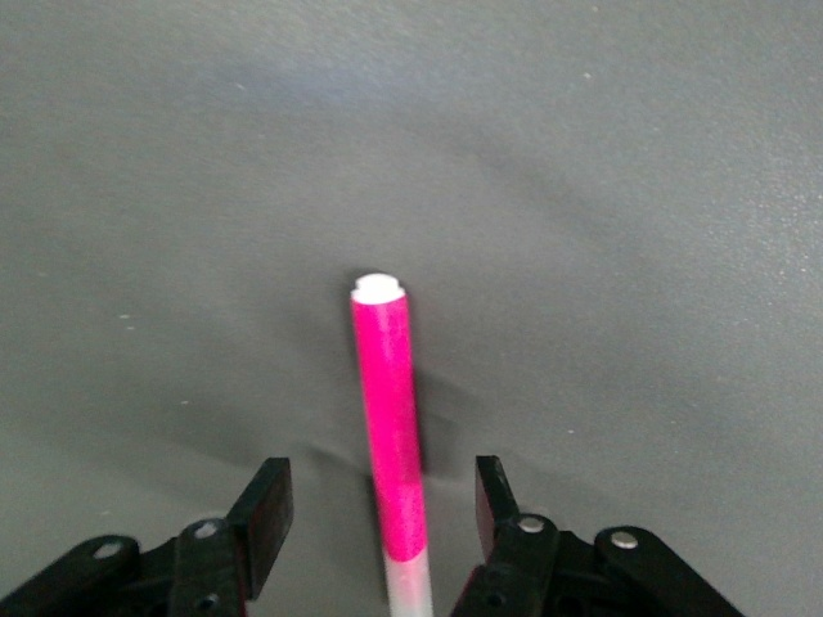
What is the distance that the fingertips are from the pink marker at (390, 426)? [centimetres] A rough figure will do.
3
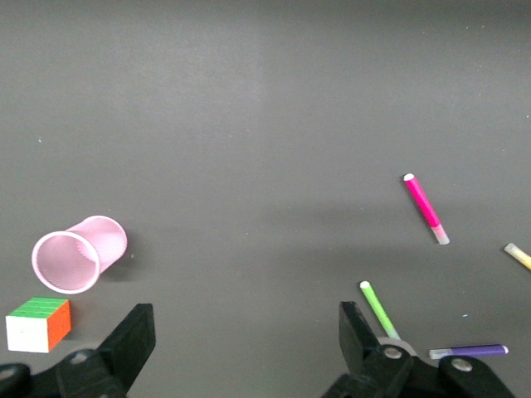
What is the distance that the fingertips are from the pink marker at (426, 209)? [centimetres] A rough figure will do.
43
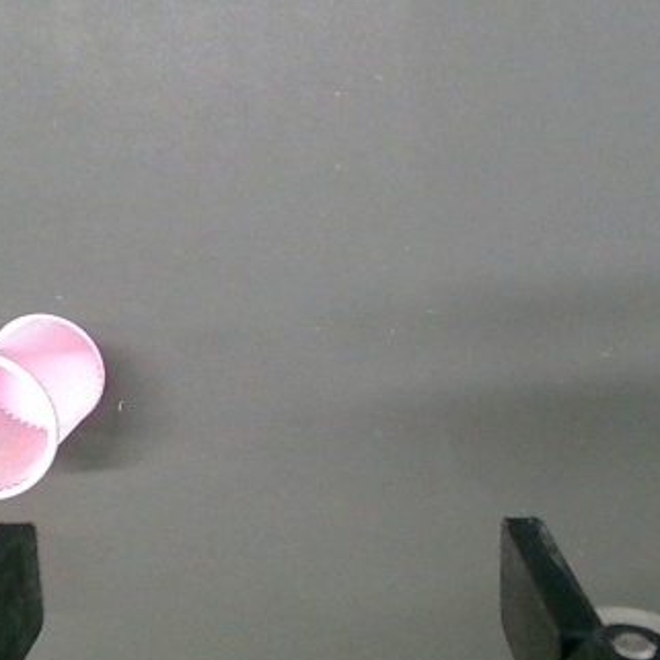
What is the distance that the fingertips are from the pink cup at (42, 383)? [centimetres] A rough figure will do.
33
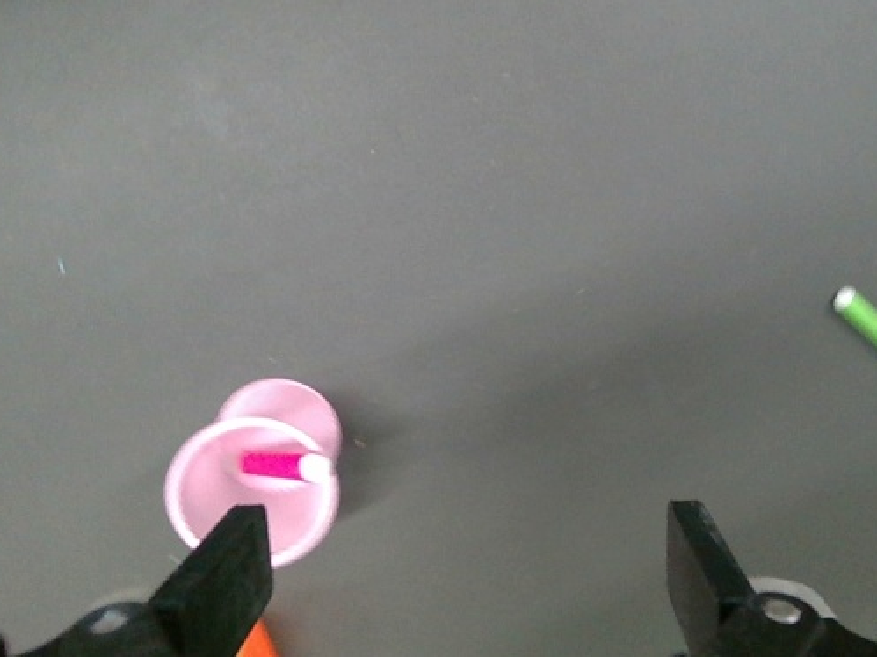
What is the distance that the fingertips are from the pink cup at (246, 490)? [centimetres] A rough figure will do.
33
